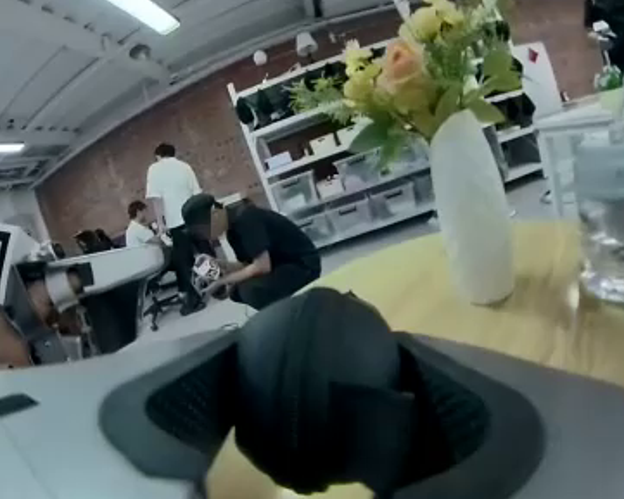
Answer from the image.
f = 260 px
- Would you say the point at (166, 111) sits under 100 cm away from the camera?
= No.
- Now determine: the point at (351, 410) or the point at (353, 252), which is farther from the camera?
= point at (353, 252)
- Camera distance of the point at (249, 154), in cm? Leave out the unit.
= 318
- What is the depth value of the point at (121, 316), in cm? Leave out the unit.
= 23
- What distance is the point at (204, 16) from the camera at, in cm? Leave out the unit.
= 207
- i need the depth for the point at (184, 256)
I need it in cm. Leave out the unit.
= 250
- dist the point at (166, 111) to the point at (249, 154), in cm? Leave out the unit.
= 141
